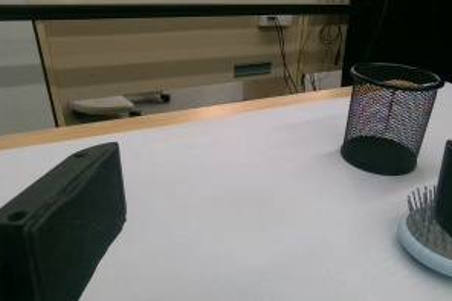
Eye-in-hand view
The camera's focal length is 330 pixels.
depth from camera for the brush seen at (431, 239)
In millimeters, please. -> Approximately 238 millimeters.
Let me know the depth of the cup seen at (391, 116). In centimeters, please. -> About 31.9 centimeters from the camera.
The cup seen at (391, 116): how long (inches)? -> I make the cup seen at (391, 116) about 5.0 inches.
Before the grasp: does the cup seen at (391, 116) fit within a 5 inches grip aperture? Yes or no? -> yes
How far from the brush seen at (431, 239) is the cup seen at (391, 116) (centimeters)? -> 12.4 centimeters or so.
